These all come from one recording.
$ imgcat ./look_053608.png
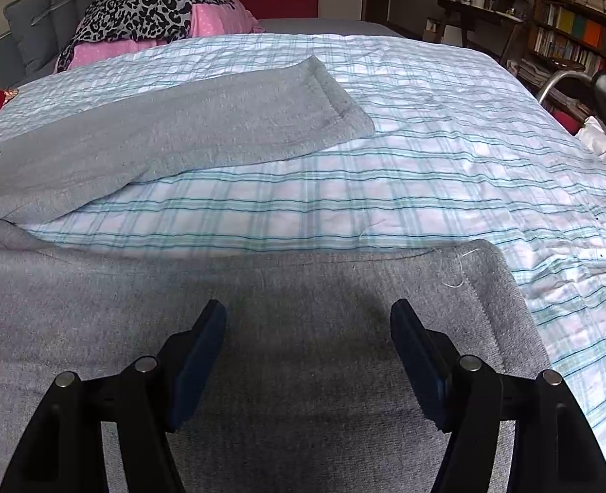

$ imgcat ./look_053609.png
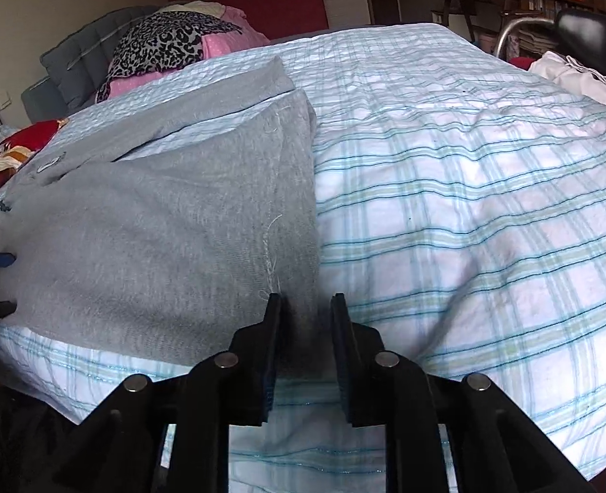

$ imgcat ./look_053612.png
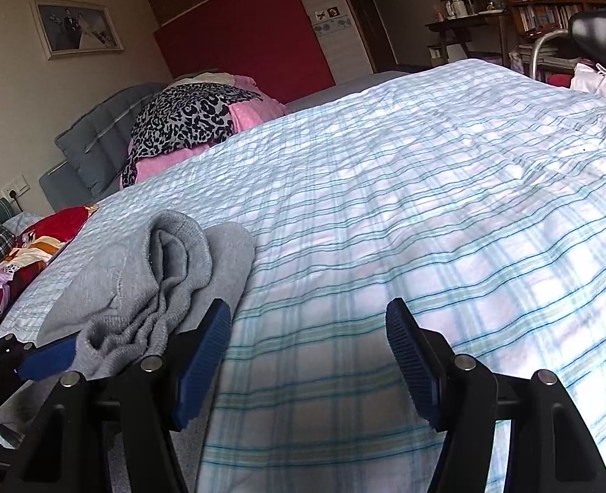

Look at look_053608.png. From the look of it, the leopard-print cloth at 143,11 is 66.6 cm from the camera.
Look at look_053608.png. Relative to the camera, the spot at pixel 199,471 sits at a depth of 8.4 cm.
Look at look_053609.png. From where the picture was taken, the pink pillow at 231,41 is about 111.8 cm away.
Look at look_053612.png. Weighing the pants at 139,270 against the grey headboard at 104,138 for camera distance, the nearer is the pants.
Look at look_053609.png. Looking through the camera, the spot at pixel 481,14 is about 200.4 cm away.
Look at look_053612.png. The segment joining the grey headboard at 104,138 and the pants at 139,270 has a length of 176.0 cm.
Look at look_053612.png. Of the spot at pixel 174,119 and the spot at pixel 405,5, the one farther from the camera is the spot at pixel 405,5.
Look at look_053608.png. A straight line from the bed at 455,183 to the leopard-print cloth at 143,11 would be 108.1 cm long.
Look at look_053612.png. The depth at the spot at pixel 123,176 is 131.6 cm.
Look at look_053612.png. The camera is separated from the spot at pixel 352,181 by 35.6 cm.
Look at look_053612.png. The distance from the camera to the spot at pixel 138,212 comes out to 65.9 cm.
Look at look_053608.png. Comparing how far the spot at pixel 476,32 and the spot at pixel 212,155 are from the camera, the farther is the spot at pixel 476,32.
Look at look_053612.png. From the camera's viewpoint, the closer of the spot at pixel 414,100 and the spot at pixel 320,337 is the spot at pixel 320,337.
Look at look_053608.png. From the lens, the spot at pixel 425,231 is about 18.4 cm away.
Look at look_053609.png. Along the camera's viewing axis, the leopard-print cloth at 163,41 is 94.3 cm out.
